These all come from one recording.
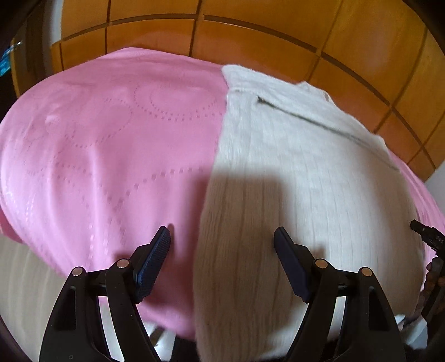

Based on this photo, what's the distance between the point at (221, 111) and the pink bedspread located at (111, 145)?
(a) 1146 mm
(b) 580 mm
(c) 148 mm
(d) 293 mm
c
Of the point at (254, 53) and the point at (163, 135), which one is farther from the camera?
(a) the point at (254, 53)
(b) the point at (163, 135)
a
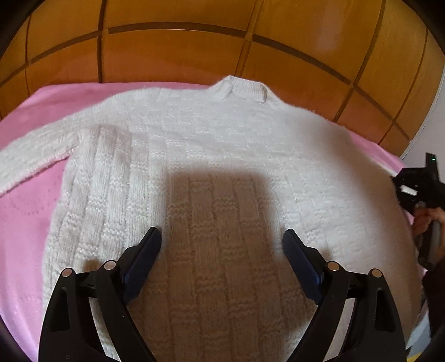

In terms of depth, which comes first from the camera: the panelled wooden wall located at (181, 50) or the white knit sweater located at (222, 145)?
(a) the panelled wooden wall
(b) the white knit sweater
b
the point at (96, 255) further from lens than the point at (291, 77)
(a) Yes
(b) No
b
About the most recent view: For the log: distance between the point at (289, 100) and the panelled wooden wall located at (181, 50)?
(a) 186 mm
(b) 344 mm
b
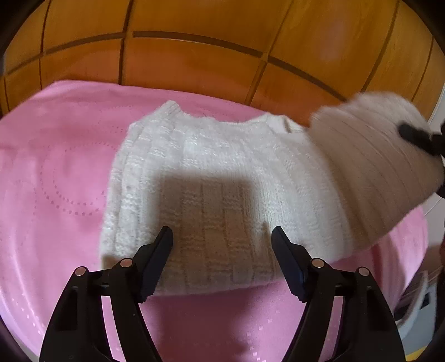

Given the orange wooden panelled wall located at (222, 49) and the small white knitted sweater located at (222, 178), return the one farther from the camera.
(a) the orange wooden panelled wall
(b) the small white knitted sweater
a
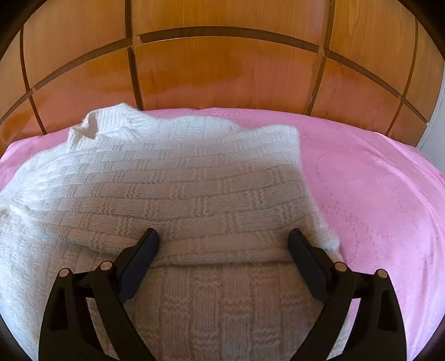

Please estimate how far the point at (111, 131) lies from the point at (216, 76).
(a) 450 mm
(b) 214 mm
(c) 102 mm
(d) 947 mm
b
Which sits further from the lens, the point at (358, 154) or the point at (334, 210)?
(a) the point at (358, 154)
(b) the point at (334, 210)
a
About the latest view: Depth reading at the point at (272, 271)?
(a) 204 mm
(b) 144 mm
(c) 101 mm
c
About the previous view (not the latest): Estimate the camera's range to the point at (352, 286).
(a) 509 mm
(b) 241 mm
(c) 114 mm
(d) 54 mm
d
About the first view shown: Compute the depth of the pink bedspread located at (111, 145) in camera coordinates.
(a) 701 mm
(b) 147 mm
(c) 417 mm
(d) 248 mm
b
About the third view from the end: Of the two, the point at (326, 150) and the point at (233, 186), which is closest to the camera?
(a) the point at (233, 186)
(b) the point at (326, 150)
a
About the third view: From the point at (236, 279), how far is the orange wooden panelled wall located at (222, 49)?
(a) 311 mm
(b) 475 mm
b
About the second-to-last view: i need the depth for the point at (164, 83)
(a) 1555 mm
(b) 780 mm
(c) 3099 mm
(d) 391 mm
d
